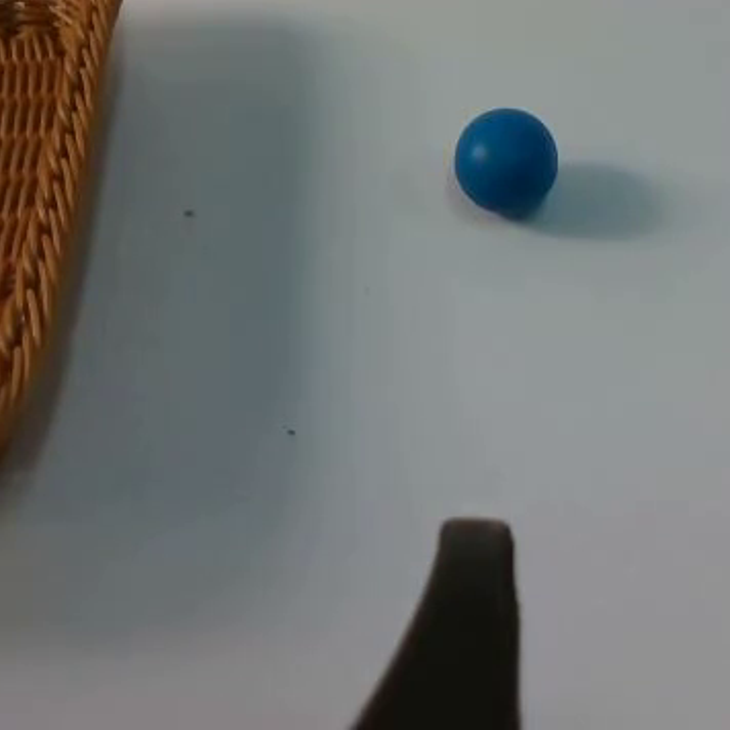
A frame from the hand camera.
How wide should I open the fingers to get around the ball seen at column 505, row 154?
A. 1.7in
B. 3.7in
A. 1.7in

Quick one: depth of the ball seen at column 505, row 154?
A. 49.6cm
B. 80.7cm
A. 49.6cm

